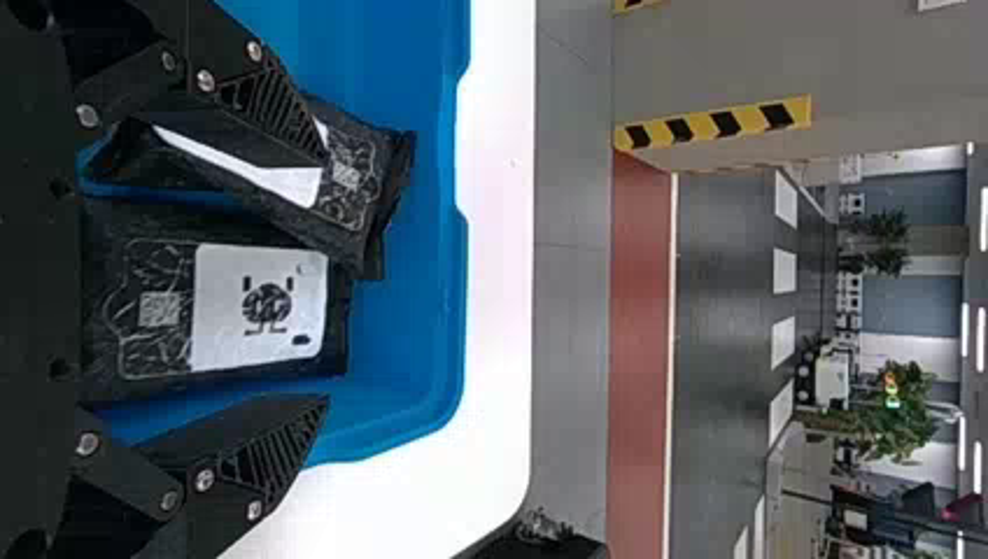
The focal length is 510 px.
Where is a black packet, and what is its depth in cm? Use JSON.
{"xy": [217, 303], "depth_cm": 21.9}
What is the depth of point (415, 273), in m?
0.286
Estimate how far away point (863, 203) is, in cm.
1100.2
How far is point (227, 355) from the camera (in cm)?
22.4
